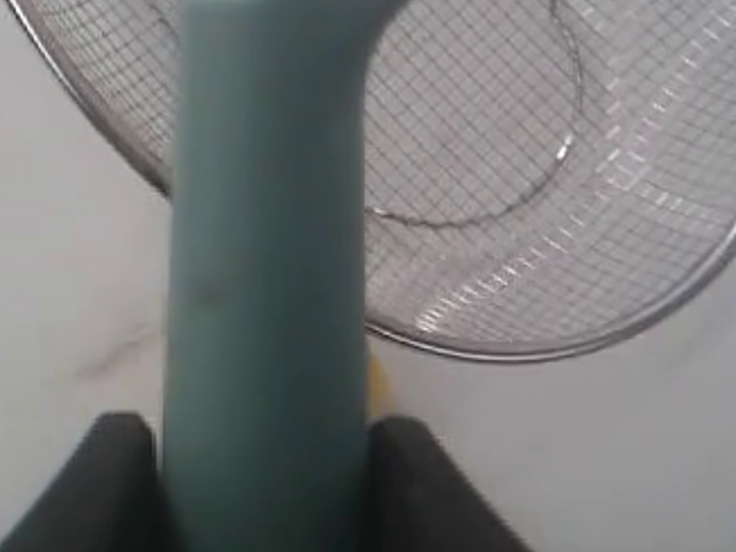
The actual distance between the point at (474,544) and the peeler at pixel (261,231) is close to 1.2 in.
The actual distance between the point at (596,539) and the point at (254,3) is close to 14.0 in.
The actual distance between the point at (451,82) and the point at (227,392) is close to 12.6 in.
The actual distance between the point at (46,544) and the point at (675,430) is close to 14.4 in.
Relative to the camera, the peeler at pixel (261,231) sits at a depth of 3.9 in.
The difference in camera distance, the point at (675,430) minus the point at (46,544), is 13.2 in.
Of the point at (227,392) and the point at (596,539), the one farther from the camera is the point at (596,539).
